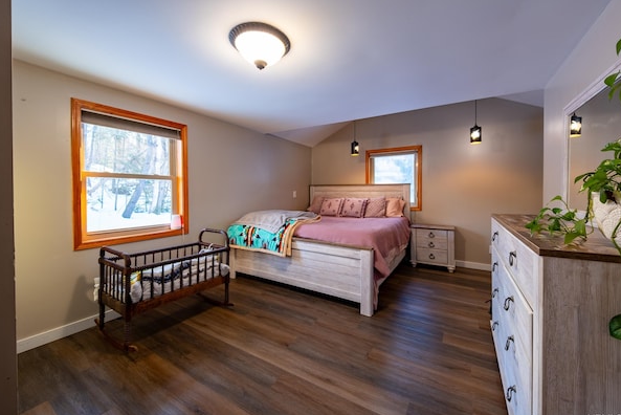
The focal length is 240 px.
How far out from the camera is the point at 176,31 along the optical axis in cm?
149

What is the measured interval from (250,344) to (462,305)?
6.99 ft

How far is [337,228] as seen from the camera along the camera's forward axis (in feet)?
8.70

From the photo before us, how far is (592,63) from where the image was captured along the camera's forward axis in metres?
1.39

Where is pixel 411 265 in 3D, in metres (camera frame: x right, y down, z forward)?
(1.62, 0.93, 3.81)

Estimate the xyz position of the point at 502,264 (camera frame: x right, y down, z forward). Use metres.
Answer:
(1.20, 0.36, 1.49)

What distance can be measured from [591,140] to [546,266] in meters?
1.24

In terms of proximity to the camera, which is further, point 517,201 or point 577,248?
point 517,201

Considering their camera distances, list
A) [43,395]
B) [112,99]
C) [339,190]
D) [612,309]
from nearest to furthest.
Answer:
1. [612,309]
2. [43,395]
3. [112,99]
4. [339,190]

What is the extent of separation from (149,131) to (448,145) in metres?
4.06

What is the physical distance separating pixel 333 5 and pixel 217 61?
0.99 m

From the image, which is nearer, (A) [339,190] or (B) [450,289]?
(B) [450,289]

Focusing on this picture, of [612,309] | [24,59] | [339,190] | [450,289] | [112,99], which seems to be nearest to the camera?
[612,309]

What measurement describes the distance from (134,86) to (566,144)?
3532 millimetres

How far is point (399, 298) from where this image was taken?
8.78 ft

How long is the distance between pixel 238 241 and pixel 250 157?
4.39ft

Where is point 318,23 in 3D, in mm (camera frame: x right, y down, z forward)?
(52, -1082, 1400)

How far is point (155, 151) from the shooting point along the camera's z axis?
105 inches

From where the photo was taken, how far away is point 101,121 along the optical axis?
221cm

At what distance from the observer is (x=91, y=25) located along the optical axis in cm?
143

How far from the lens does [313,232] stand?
2728 millimetres

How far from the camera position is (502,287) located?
1.48 metres

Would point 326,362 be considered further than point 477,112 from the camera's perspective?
No
